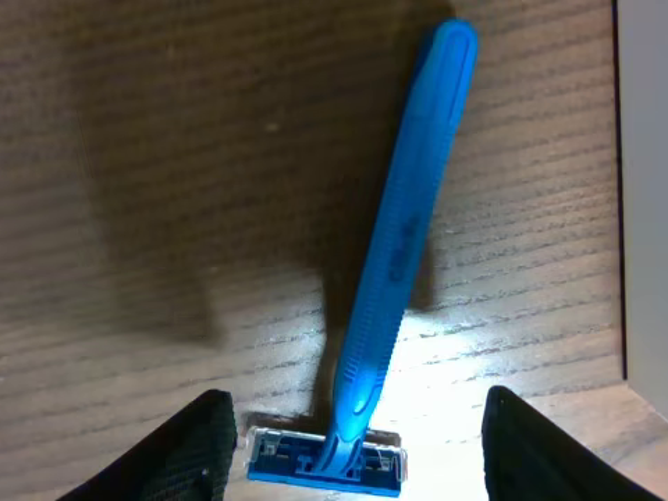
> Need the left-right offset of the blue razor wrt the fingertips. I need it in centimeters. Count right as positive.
-0.2
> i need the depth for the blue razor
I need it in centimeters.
10.7
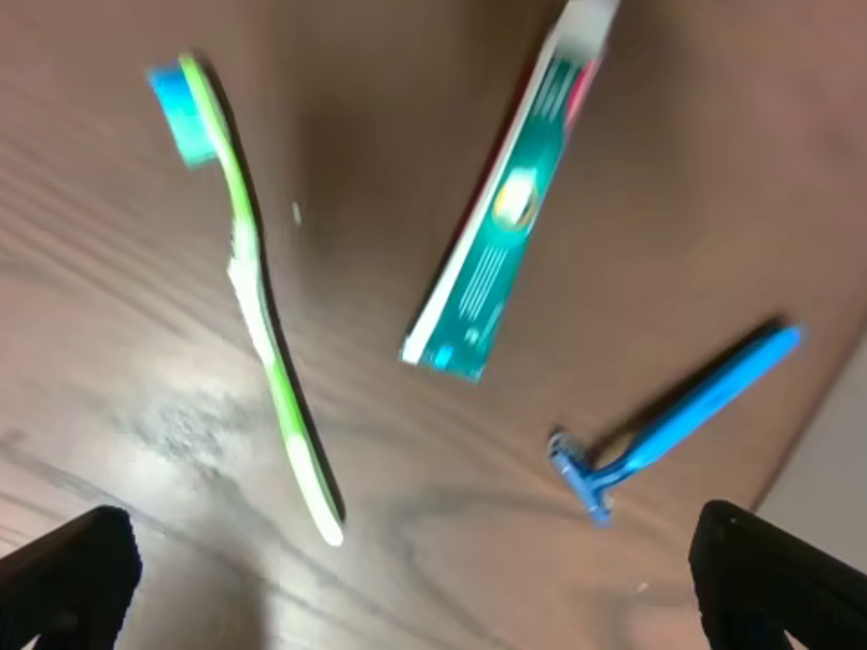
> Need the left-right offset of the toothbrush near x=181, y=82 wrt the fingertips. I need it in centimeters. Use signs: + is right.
-7.4
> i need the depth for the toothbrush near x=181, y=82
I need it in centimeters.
20.0
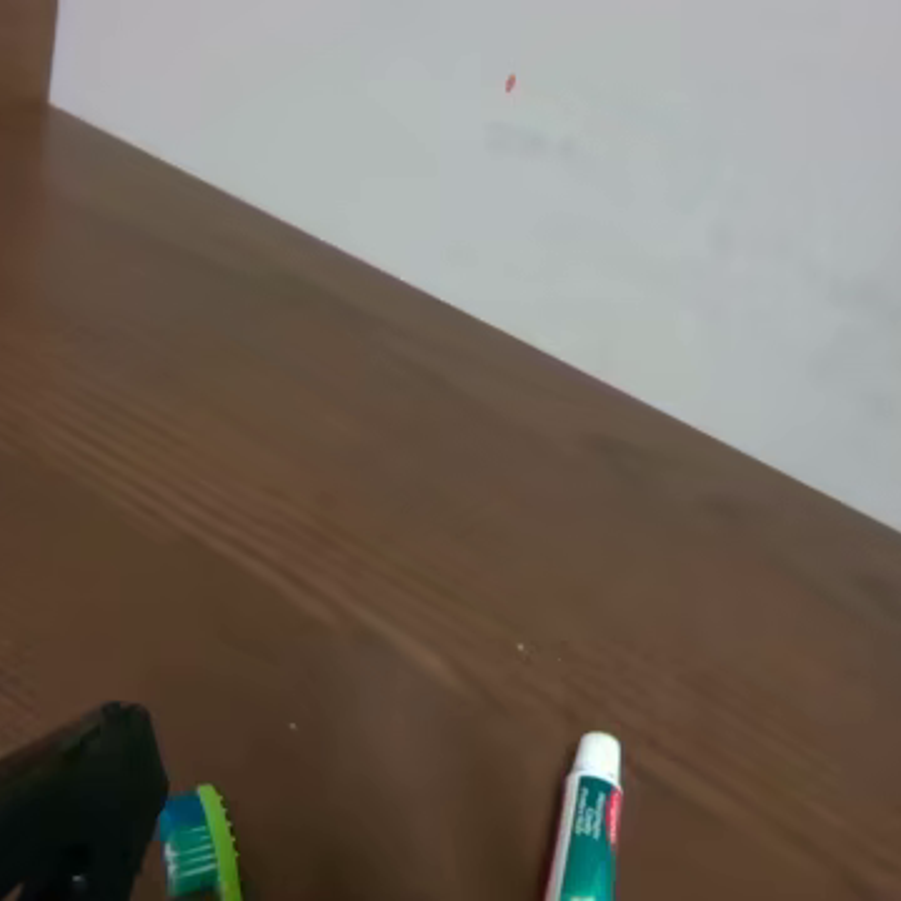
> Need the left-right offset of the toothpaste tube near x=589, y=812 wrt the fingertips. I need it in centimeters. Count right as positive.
2.2
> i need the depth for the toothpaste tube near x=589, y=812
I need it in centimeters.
27.5
